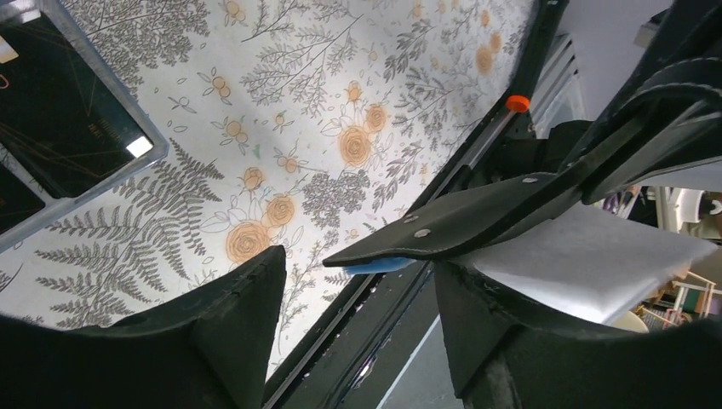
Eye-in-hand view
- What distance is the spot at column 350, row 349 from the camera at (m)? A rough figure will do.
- 0.41 m.
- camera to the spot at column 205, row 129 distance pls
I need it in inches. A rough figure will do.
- 11 in.
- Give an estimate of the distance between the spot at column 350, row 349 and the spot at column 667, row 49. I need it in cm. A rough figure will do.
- 38 cm.
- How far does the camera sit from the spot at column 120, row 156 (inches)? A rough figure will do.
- 8 in.
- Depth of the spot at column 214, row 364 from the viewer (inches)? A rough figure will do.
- 3 in.
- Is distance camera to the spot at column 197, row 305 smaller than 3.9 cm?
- No.
